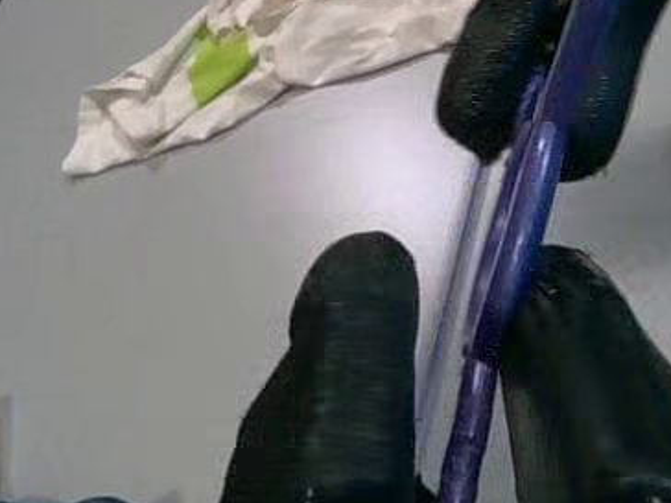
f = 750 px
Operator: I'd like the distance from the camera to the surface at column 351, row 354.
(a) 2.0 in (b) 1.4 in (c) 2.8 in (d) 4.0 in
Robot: c
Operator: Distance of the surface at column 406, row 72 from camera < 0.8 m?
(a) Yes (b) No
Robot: a
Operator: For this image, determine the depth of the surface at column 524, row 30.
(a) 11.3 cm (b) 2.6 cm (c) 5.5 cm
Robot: a
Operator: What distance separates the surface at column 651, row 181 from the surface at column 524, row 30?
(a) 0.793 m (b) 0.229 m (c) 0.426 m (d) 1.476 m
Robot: b
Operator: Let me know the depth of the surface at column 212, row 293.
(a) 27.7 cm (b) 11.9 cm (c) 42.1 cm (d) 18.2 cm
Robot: c
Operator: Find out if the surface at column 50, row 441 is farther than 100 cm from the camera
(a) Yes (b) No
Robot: b
